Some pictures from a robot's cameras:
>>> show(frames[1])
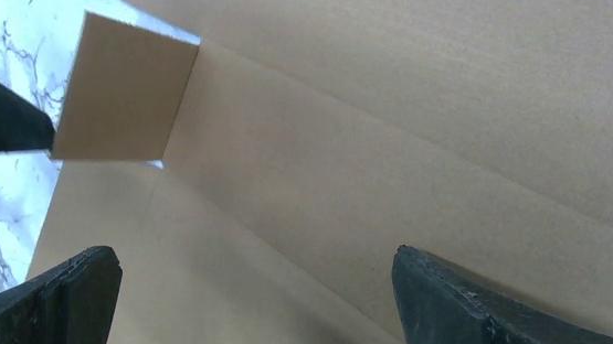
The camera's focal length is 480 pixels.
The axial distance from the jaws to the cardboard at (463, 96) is 3.3 cm.
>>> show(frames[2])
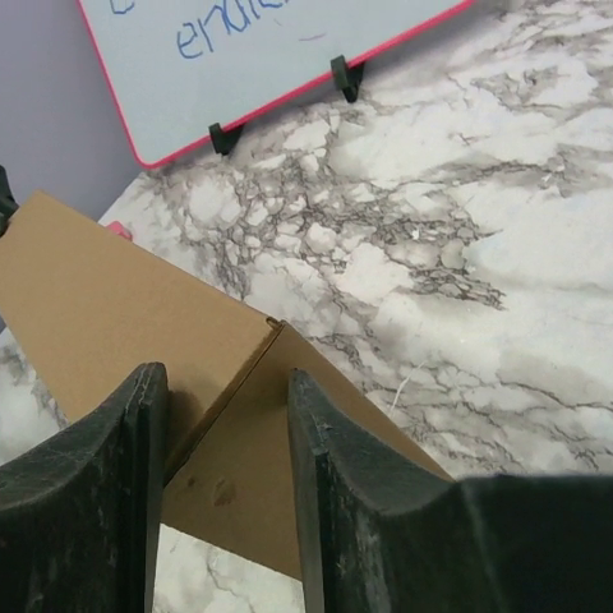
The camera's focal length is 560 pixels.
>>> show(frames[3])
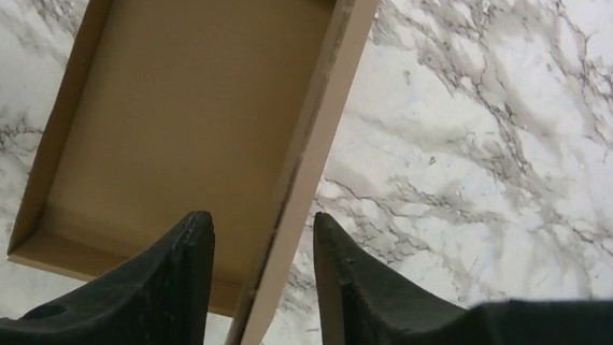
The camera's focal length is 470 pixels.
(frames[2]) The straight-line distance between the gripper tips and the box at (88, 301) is 8.5 cm.
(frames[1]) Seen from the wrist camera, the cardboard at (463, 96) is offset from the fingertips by 6.3 cm right.
